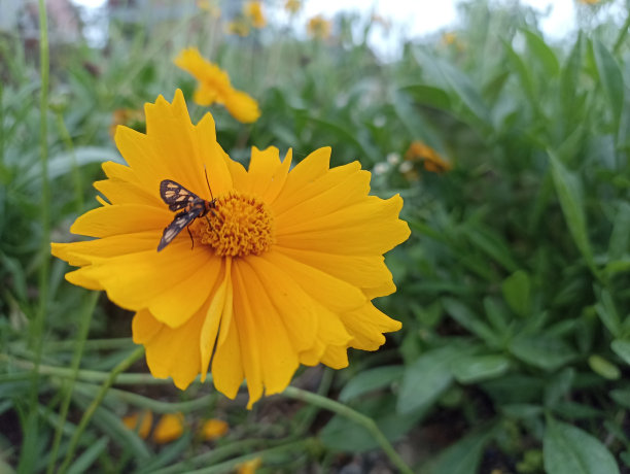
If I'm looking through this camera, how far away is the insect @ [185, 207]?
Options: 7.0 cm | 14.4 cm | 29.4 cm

14.4 cm

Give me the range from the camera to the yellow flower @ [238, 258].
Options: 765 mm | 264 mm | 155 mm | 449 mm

155 mm

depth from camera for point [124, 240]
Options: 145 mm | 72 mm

145 mm

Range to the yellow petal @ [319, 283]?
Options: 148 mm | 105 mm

148 mm

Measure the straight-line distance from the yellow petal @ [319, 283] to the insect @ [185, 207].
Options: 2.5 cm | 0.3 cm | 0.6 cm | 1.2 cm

2.5 cm

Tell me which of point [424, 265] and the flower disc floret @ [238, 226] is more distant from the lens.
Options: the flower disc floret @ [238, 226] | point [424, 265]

point [424, 265]

